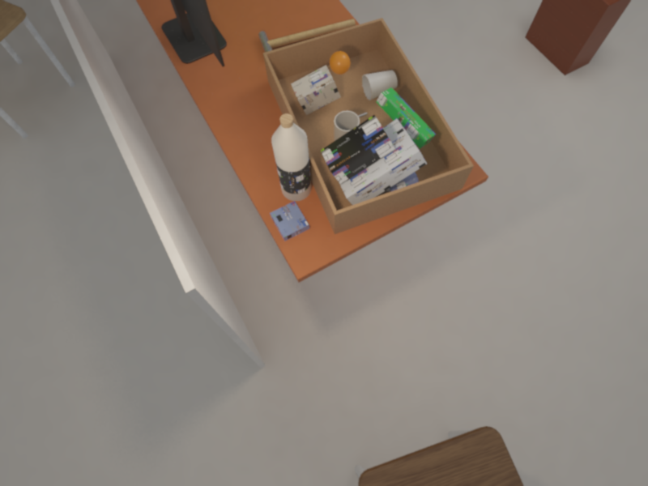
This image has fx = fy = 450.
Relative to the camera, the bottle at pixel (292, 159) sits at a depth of 1.12 m.
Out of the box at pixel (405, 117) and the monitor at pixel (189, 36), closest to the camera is the box.
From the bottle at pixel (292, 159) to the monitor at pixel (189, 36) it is 0.76 m.
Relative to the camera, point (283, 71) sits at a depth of 1.47 m.
